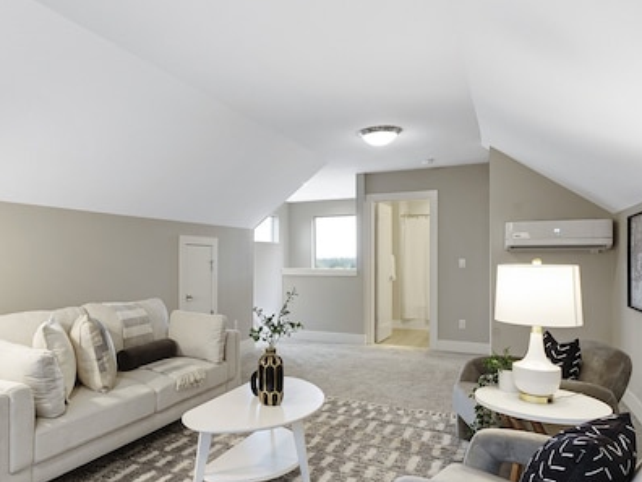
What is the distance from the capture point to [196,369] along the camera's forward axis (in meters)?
3.39

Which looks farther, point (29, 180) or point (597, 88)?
point (29, 180)

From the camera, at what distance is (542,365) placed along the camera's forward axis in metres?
2.45

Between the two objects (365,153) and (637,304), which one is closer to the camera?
(637,304)

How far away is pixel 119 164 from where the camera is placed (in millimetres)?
3720

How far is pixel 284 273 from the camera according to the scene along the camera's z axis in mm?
7895

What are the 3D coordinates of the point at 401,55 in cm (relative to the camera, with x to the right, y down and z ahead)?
(46, -112, 313)

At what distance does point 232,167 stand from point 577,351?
10.8ft

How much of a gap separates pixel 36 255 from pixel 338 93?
2.60 metres

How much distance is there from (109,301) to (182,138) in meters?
1.60

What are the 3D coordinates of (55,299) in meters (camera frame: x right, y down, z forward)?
(-2.12, 0.46, 3.59)

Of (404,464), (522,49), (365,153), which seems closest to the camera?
(522,49)

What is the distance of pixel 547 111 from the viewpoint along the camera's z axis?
3.11 m

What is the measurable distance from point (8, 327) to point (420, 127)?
3.89 meters

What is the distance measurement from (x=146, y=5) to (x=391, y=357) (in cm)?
503

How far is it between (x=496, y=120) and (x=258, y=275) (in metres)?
4.51

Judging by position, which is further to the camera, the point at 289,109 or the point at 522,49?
the point at 289,109

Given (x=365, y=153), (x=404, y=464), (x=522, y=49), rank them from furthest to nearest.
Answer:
1. (x=365, y=153)
2. (x=404, y=464)
3. (x=522, y=49)

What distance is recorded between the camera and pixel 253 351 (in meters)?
6.40

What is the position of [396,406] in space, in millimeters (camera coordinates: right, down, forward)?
(605, 1391, 4166)

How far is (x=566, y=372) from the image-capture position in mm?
3296

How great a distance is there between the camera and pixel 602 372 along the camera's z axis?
3.20 meters

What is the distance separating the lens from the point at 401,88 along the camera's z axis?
12.2 ft
